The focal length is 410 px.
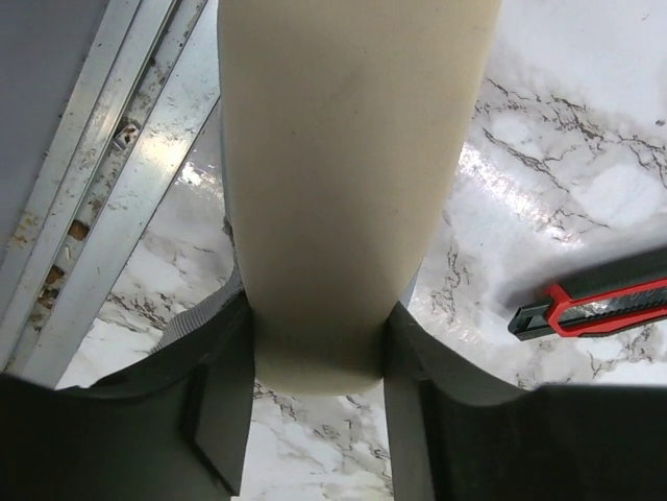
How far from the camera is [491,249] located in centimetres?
18.3

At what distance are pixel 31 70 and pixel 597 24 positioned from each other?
21.3 centimetres

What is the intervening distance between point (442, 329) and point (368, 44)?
153mm

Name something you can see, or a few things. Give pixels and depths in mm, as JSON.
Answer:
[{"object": "ribbed aluminium rail", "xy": [104, 177], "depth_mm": 178}, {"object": "cutter", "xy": [604, 308], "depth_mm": 185}, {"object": "umbrella", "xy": [349, 188], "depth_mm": 95}]

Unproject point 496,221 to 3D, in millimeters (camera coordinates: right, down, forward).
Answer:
(69, -15, 176)

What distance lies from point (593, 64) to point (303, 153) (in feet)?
0.41

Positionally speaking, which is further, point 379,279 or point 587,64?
point 587,64

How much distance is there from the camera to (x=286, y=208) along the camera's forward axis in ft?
0.32

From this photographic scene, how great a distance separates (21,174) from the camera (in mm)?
179

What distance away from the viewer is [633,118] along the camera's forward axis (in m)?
0.16

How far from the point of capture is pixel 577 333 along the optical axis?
0.612 feet

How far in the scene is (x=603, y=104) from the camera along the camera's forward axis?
154 millimetres

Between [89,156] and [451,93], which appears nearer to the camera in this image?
[451,93]

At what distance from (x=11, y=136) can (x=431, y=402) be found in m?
0.20

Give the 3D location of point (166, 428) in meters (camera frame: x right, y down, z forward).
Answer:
(-0.027, 0.027, 0.064)

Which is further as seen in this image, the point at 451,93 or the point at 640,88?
the point at 640,88

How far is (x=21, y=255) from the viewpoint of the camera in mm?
201

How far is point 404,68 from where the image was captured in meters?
0.08
